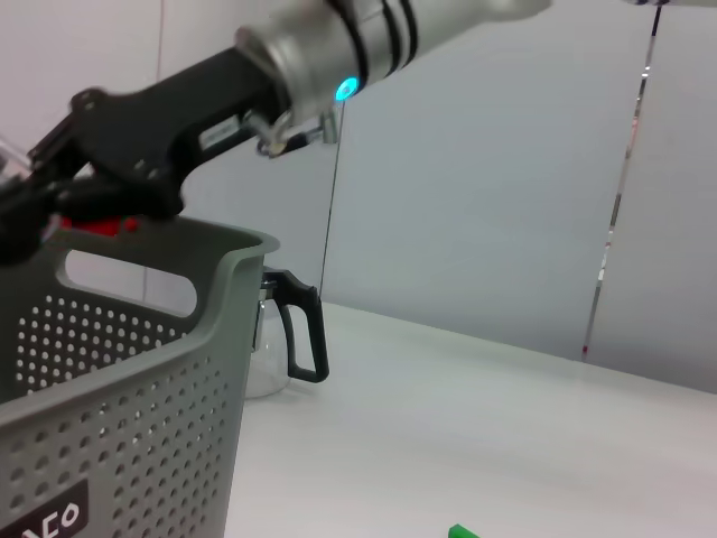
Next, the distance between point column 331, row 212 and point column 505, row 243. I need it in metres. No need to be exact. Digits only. 0.26
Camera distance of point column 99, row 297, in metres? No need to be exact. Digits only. 0.46
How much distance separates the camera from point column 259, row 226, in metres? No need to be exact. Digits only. 0.86
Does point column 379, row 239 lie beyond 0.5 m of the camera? yes
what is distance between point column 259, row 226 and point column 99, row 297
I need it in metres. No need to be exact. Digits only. 0.41
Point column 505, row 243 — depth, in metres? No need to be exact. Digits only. 0.96
